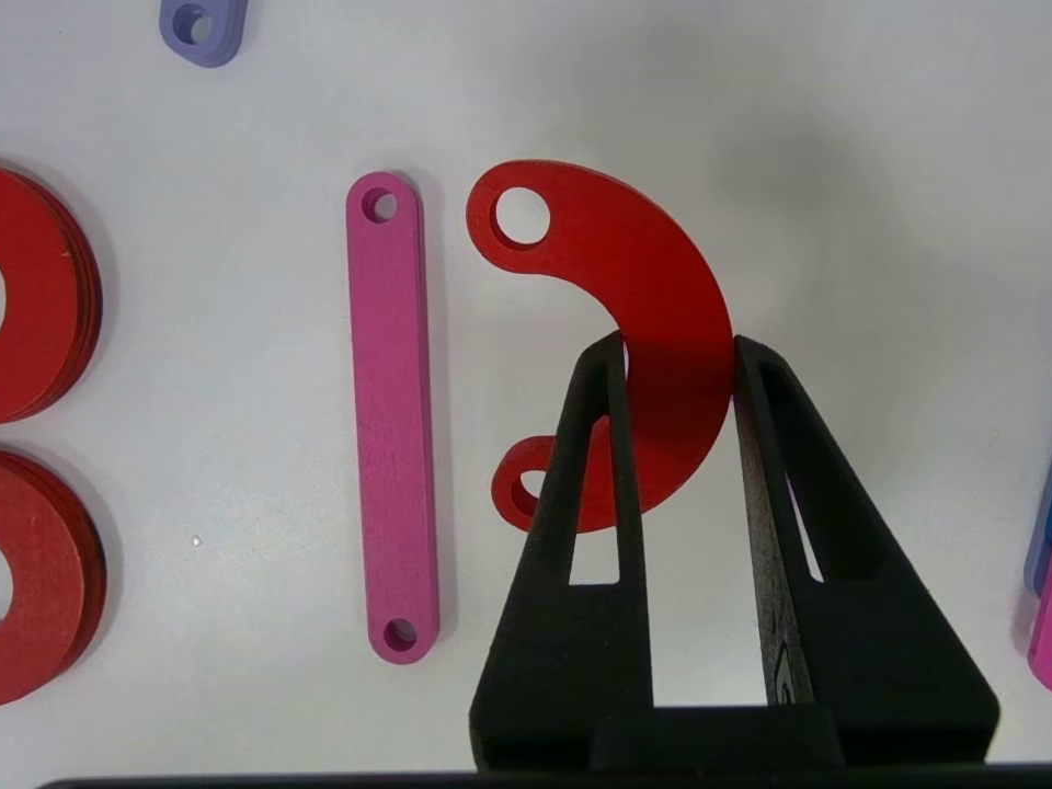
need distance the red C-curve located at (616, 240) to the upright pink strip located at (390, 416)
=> 3.6 inches
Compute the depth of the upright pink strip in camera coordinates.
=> 7.2 inches
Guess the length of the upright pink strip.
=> 5.1 inches
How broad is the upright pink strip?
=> 0.8 inches
